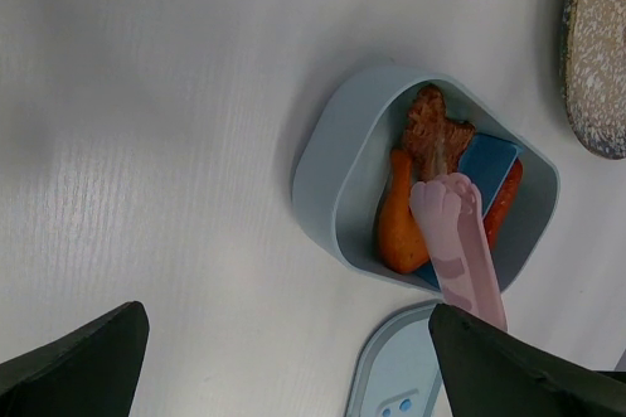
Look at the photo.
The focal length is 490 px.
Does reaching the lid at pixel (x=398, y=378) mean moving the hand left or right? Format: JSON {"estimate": "right"}
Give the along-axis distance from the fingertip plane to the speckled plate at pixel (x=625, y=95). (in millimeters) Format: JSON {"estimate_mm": 258}
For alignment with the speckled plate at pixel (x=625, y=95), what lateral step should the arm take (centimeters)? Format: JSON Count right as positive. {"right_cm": 25.6}
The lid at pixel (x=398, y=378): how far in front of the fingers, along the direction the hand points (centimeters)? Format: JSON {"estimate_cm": 9.0}
